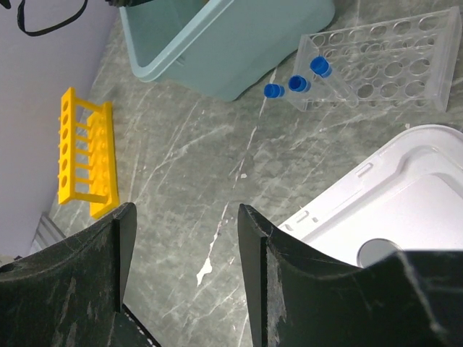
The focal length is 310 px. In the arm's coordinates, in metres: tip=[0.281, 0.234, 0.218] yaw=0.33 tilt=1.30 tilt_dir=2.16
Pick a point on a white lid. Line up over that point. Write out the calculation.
White lid: at (415, 199)
Where the gripper would land: (335, 244)
Gap right in the picture ≈ 0.069 m
Gap up in the picture ≈ 0.031 m
Picture right, in the arm's axes = (cos(yaw), sin(yaw)) = (cos(0.33), sin(0.33)) = (0.946, 0.324)
Picture up, in the arm's axes = (-sin(yaw), cos(yaw)) = (-0.324, 0.946)
Move = gap right × picture right + gap up × picture up = 0.069 × (0.946, 0.324) + 0.031 × (-0.324, 0.946) = (0.055, 0.052) m
Goal = tip + move = (0.281, 0.234) + (0.055, 0.052) = (0.336, 0.286) m
Length of the move = √(0.055² + 0.052²) = 0.076 m
Lined up before the move (within 0.02 m)? 0.076 ≥ 0.02, so no
